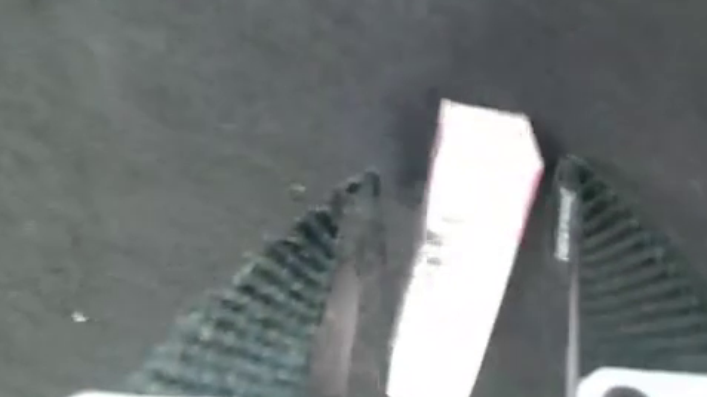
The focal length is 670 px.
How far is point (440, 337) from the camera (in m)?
0.130
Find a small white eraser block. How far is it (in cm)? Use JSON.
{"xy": [485, 157], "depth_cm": 11.2}
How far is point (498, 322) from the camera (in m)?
0.152
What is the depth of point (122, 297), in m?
0.146
